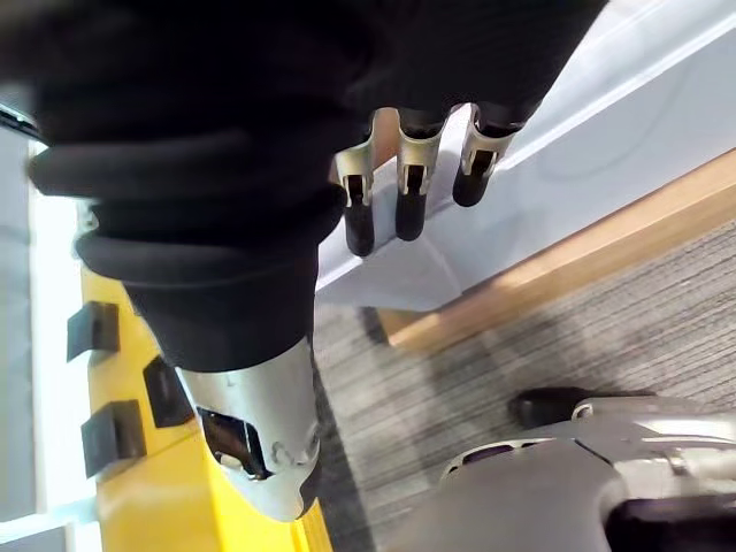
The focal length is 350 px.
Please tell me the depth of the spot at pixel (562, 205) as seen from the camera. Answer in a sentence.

The spot at pixel (562, 205) sits 31.5 centimeters from the camera.

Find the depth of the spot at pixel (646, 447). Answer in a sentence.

In camera coordinates, the spot at pixel (646, 447) has a depth of 11.6 centimeters.

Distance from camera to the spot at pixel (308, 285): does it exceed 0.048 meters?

Yep

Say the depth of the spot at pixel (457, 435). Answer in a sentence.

In this image, the depth of the spot at pixel (457, 435) is roughly 59.1 centimeters.

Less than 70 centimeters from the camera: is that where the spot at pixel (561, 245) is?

Yep

